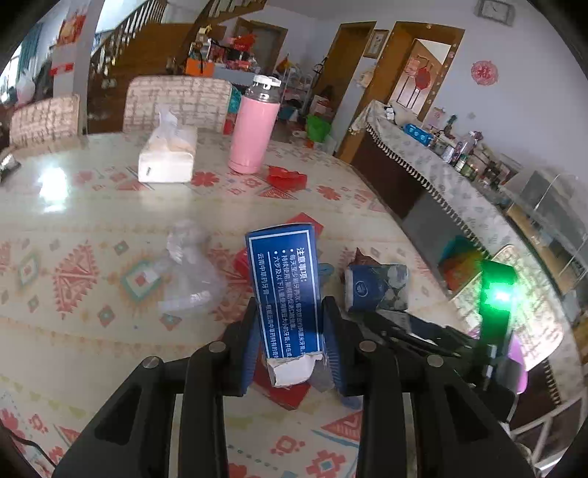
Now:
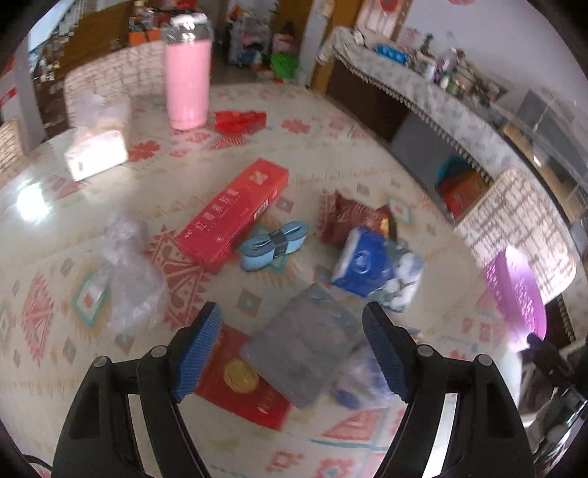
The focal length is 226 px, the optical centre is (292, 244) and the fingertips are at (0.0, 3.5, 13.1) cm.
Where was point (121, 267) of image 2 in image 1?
[186, 263]
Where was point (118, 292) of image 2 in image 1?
[179, 280]
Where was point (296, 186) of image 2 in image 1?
[324, 240]
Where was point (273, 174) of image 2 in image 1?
[312, 227]
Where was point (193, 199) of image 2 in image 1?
[246, 230]
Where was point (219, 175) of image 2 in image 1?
[267, 218]
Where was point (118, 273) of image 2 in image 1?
[182, 266]
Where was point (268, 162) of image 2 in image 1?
[309, 217]
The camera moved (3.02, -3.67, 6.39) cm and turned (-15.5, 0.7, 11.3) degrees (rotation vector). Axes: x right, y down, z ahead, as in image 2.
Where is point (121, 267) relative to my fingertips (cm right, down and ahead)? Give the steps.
In image 1: (186, 263)
Lens distortion: too large to triangulate
Depth by eye ≈ 14.6 cm
Right of the camera ≈ -14.1 cm
Down from the camera ≈ 1.9 cm
Offset = (right, down, depth) - fingertips = (-14.1, 1.9, 14.6) - (0.0, 3.5, 13.1) = (-14.1, -1.6, 1.5) cm
Between the fingers? no
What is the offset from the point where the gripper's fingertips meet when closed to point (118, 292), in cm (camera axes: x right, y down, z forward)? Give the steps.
In image 1: (179, 280)
Lens distortion: too large to triangulate
Depth by eye ≈ 13.9 cm
Right of the camera ≈ -14.0 cm
Down from the camera ≈ 3.8 cm
Offset = (right, down, depth) - fingertips = (-14.0, 3.8, 13.9) - (0.0, 3.5, 13.1) = (-14.0, 0.3, 0.8) cm
Between the fingers? no
